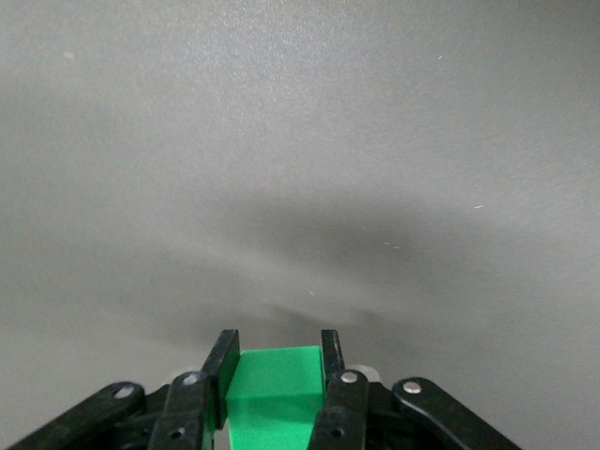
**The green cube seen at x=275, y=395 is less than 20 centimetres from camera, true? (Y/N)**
Y.

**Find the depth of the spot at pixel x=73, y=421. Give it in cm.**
9.7 centimetres.

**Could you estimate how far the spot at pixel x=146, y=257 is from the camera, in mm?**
208 millimetres.

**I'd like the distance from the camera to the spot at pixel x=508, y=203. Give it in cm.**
19.4 centimetres.

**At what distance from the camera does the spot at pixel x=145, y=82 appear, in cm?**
18.6 centimetres.

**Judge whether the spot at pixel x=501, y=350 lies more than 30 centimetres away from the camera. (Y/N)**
N.

